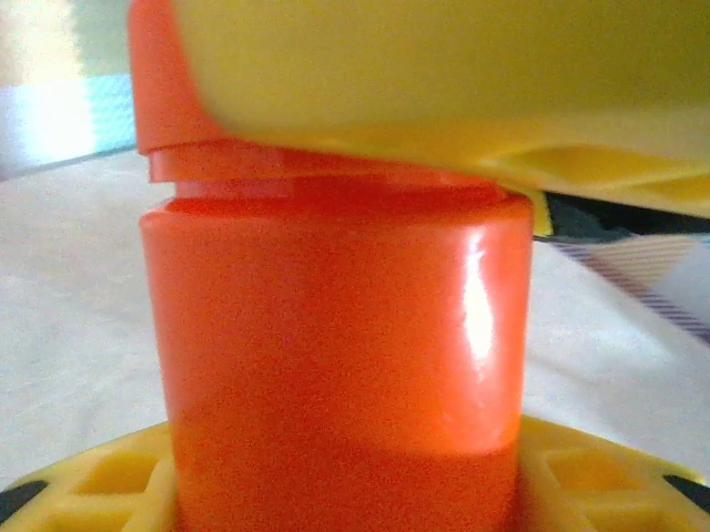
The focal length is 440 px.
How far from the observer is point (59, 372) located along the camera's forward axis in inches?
11.39

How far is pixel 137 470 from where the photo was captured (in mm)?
70

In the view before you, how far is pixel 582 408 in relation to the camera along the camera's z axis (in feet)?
1.289

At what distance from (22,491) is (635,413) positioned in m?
0.481

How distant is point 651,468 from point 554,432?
1.4cm

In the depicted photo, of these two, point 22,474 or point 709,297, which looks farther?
point 709,297

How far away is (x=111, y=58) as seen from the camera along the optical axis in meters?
0.428

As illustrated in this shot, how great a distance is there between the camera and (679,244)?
0.561 metres

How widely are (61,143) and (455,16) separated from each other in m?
0.513

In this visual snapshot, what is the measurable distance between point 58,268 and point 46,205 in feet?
0.278

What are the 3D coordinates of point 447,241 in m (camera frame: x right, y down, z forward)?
(0.011, -0.003, 0.049)

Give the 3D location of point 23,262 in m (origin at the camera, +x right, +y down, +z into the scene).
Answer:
(-0.259, -0.004, 0.344)

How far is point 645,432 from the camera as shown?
0.392 m

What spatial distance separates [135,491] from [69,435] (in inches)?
9.66

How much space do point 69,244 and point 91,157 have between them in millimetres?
140

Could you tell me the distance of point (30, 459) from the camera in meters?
0.249

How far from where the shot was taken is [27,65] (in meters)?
0.377

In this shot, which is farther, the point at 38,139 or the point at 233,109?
the point at 38,139

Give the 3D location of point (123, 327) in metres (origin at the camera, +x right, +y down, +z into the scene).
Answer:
(-0.170, 0.045, 0.326)

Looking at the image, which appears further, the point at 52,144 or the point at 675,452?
the point at 52,144

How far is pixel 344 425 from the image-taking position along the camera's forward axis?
2.08 inches

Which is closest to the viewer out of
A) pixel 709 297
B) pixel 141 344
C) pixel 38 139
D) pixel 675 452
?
pixel 141 344

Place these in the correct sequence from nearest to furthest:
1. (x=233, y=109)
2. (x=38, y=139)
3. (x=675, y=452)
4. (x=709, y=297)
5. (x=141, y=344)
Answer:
1. (x=233, y=109)
2. (x=141, y=344)
3. (x=675, y=452)
4. (x=38, y=139)
5. (x=709, y=297)
